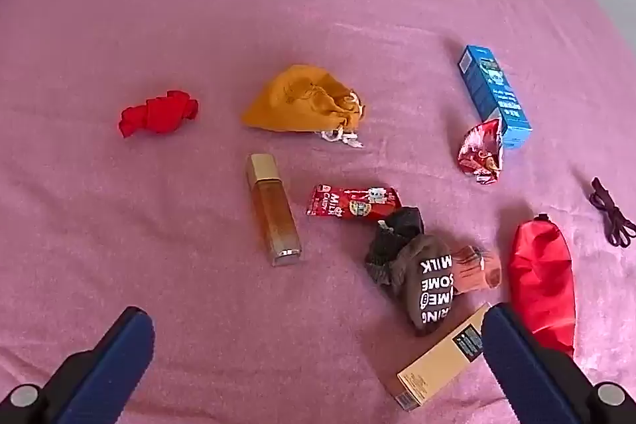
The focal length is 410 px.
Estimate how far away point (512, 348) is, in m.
0.093
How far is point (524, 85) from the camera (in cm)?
64.1
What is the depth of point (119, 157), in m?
0.450
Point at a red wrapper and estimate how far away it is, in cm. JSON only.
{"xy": [376, 203], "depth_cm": 44.4}
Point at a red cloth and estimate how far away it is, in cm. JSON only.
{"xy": [538, 269], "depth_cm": 43.3}
